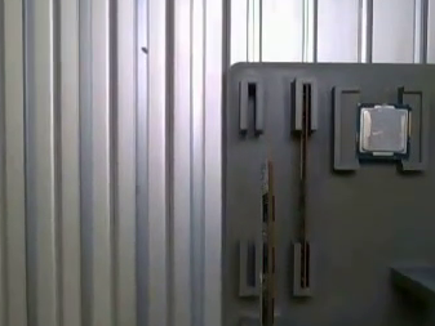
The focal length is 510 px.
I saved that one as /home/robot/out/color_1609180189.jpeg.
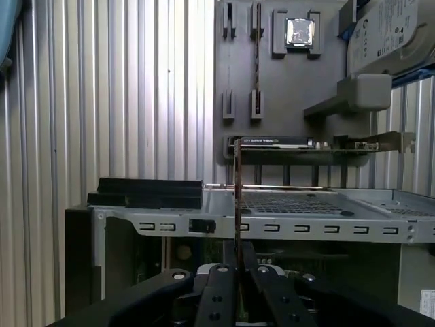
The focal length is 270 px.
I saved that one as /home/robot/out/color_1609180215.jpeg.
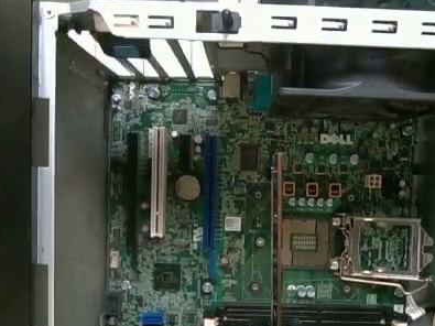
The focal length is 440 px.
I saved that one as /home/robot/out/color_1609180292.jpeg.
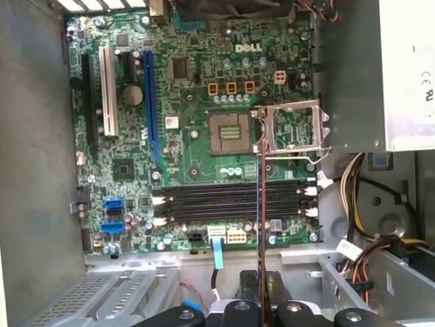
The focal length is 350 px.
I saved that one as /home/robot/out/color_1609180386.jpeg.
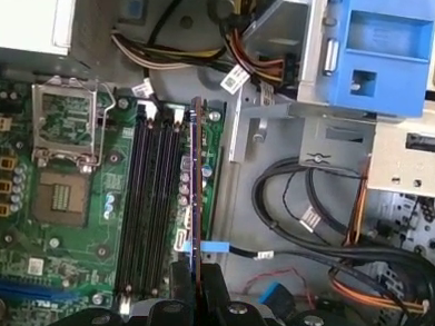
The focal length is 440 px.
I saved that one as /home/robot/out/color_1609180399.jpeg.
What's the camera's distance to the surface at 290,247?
37.5 centimetres, roughly.
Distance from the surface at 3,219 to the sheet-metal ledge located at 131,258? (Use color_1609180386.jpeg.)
Straight line: 14.4 centimetres.
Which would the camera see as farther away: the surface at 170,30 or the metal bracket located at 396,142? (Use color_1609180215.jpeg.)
I'd go with the surface at 170,30.
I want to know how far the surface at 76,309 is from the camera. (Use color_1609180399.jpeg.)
The depth is 34.7 centimetres.
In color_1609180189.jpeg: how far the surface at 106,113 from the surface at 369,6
Approximately 20.0 centimetres.
